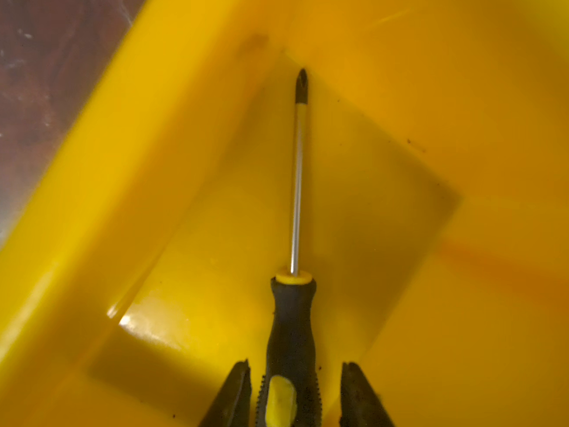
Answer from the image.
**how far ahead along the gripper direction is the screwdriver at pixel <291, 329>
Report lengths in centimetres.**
Approximately 1.8 cm.

